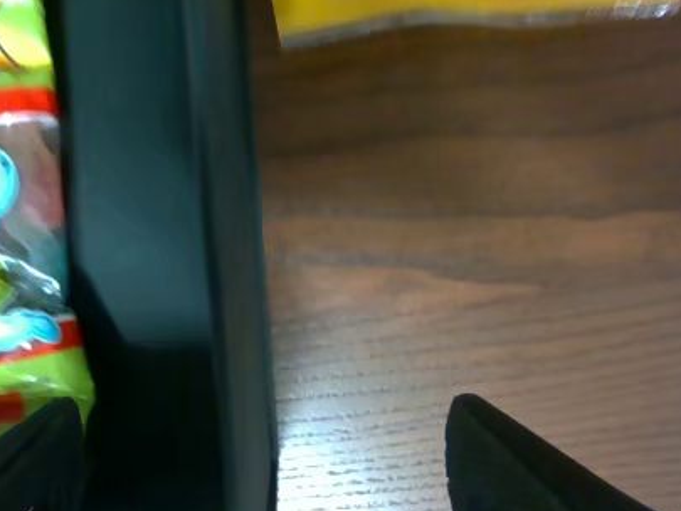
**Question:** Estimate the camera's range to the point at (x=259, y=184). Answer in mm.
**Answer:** approx. 163 millimetres

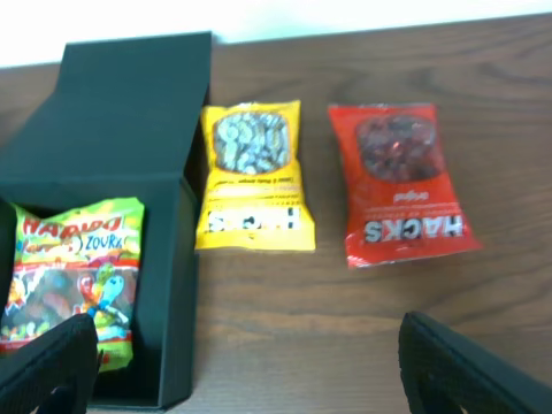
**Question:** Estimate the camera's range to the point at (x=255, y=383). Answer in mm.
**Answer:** approx. 330 millimetres

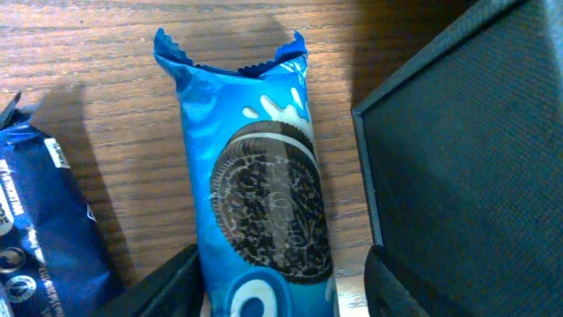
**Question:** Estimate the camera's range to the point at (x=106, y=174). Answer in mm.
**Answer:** approx. 111 millimetres

